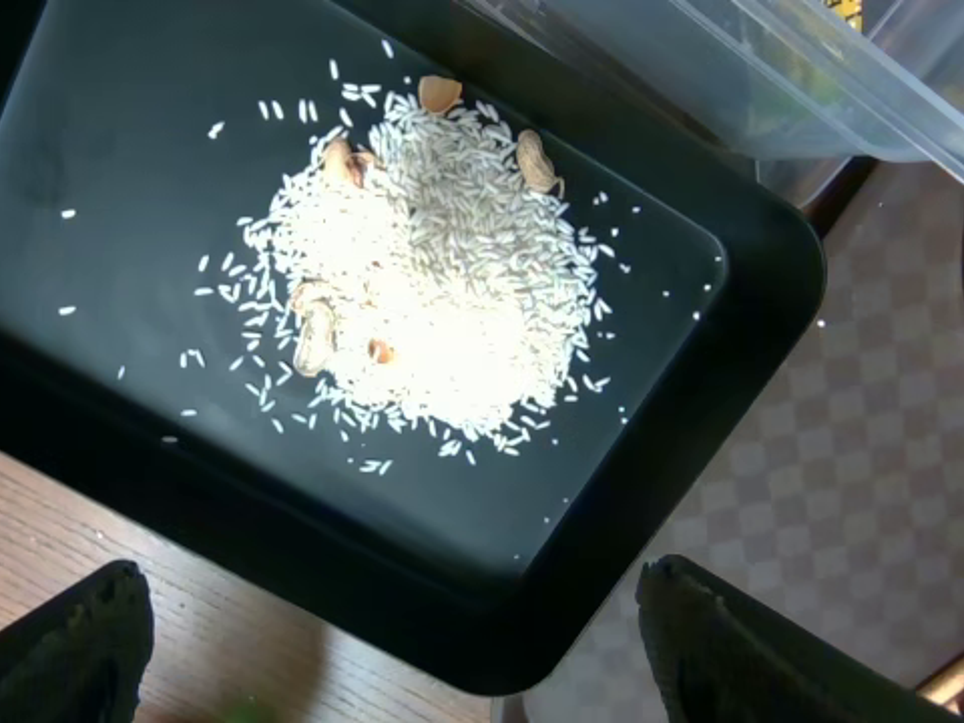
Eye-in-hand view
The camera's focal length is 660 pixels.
How far must the jaws travel forward to reach the level of the black tray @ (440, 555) in mm?
125
Which side of the fingers is the black tray on, and how far over in mm? Count left as positive.
-20
